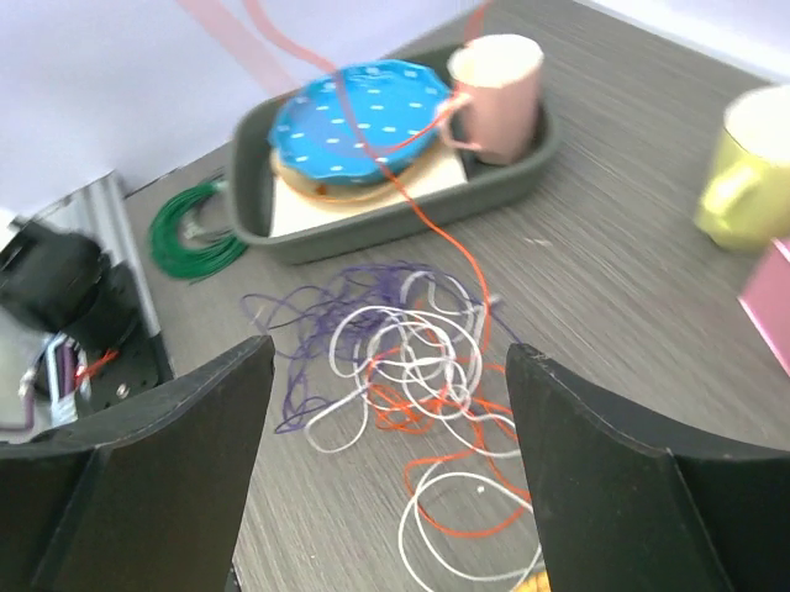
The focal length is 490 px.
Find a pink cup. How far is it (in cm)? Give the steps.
Location: (495, 70)
Opposite edges: (457, 91), (538, 105)
Apparent span = sqrt((538 - 457)^2 + (105 - 91)^2) = 82 px
True span: about 8.3 cm
Depth = focal length * true span / apparent span = 490 * 8.3 / 82 = 49.6 cm
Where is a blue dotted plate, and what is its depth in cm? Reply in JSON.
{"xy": [396, 95], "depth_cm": 54.9}
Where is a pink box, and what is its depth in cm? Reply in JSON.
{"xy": [763, 299], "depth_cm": 36.0}
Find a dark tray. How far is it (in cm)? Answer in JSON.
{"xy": [491, 188], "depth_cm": 45.9}
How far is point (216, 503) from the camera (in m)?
0.106
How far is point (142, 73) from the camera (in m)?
0.644
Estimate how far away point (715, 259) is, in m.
0.417
